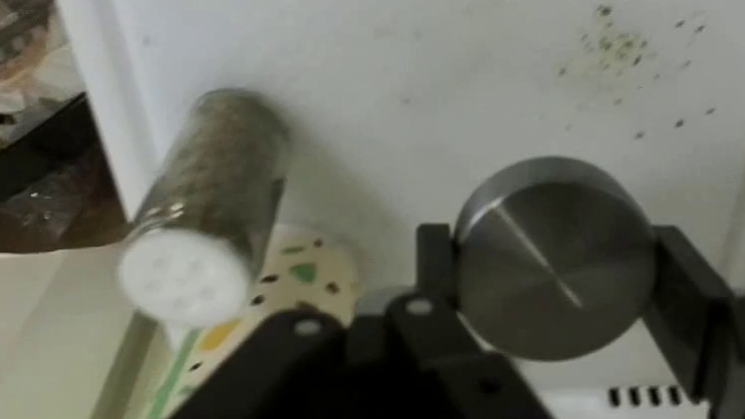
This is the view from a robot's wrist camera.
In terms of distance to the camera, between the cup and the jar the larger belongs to the cup.
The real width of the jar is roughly 0.041 m.
